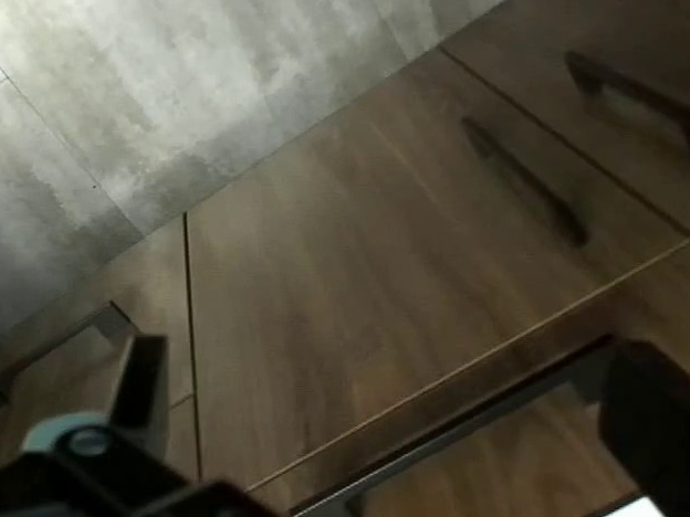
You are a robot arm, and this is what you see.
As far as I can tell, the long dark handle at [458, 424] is 19.2 in from the camera.
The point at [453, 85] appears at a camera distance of 37.1 in.
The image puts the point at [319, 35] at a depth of 43.7 in.
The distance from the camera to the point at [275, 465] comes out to 23.0 in.
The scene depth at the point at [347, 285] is 28.6 in.
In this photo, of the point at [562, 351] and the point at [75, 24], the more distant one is the point at [75, 24].
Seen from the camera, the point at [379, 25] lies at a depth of 44.2 in.
